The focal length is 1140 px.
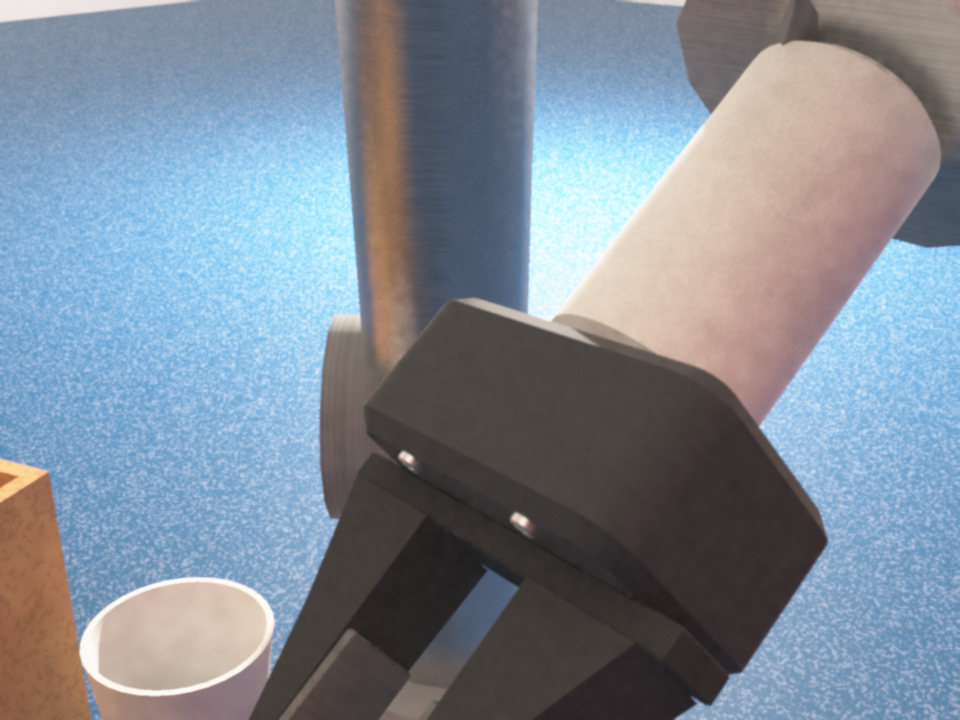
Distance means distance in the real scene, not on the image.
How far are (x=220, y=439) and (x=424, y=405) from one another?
2.510ft

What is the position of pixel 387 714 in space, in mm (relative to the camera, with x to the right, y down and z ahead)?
(-48, 184, 589)

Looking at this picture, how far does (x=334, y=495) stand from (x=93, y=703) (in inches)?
8.64

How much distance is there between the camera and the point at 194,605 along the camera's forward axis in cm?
58.6

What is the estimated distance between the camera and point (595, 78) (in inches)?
97.45

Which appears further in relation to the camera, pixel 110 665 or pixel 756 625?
pixel 110 665

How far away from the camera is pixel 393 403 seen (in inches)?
8.22

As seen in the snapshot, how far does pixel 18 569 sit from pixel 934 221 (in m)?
0.452

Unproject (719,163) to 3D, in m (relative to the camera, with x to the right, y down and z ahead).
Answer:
(0.043, -0.035, 0.205)

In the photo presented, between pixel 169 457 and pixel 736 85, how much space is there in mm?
762

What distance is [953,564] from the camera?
77.6cm

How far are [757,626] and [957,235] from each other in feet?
0.339

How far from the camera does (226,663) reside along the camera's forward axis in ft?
1.946

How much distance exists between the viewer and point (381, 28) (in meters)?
0.425

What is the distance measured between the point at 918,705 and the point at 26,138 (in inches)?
68.33

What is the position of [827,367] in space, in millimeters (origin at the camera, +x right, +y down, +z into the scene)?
(329, 7, 1076)

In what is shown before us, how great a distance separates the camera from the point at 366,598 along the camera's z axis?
204 millimetres

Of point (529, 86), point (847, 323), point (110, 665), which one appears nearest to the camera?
point (529, 86)

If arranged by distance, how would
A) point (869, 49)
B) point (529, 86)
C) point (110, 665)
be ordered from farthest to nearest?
point (110, 665) → point (529, 86) → point (869, 49)

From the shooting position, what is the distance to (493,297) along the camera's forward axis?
0.501 m

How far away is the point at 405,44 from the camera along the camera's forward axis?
425 millimetres

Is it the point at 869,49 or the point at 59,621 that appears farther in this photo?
the point at 59,621

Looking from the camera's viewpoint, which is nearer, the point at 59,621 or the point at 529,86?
the point at 529,86
